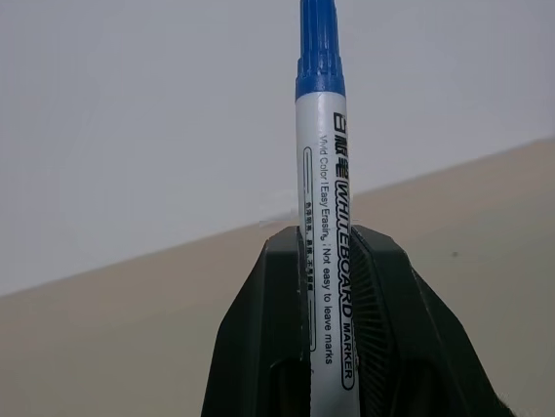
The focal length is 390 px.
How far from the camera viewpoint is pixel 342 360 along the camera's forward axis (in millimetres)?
83

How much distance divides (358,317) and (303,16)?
8.0 cm

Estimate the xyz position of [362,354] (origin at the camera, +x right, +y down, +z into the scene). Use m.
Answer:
(0.017, 0.028, 0.074)

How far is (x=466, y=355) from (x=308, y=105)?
66 mm

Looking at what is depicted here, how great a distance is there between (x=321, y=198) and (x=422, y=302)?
1.41 inches

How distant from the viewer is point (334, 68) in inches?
3.92

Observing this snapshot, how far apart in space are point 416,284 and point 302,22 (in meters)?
0.076

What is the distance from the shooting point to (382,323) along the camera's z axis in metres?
0.063

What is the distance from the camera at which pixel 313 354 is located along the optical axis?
0.083m

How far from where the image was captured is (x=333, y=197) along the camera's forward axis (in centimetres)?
9.2

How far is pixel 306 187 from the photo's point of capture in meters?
0.095

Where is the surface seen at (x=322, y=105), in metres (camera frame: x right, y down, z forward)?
(0.011, -0.026, 0.097)

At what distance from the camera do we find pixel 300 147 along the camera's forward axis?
3.88 inches

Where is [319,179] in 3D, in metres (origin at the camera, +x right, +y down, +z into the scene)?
(0.010, -0.007, 0.094)

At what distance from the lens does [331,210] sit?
0.092 m

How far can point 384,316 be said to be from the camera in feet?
0.208

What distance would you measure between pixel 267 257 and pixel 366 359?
0.027m
